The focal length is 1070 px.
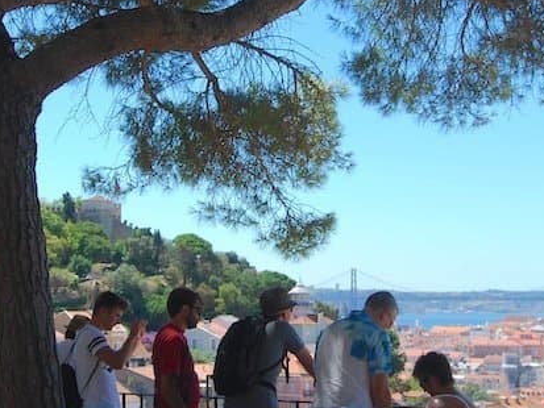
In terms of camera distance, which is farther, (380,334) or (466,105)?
(466,105)

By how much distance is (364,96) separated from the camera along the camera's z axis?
8.93 meters

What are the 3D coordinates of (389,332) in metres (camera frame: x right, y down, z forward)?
(0.61, 0.67, 5.52)

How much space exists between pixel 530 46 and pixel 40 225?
4.73 meters

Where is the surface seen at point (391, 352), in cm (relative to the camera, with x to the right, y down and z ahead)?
(62, 77, 549)

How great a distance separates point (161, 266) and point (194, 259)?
82.0 inches

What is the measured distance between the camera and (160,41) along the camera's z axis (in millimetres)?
5341

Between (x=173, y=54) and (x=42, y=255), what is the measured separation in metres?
3.34

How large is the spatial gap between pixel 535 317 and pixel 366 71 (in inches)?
800

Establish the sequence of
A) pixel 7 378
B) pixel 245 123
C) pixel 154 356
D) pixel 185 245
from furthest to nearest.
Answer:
pixel 185 245 → pixel 245 123 → pixel 154 356 → pixel 7 378

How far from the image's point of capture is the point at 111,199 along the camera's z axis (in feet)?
27.3

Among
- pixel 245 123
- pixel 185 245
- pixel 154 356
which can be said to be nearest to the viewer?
pixel 154 356

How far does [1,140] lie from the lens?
4867 mm

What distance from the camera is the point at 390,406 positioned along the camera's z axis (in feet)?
17.3

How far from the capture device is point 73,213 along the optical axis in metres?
26.8

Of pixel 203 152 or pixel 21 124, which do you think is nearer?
pixel 21 124

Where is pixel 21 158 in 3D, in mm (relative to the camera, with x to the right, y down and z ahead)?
(-1130, -202, 4902)

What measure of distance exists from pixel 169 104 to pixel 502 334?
57.5 feet

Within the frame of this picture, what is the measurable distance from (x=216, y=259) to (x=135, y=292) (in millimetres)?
1222

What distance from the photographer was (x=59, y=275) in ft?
60.8

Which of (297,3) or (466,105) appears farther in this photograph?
(466,105)

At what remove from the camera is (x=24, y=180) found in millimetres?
4891

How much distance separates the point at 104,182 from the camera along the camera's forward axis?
26.3ft
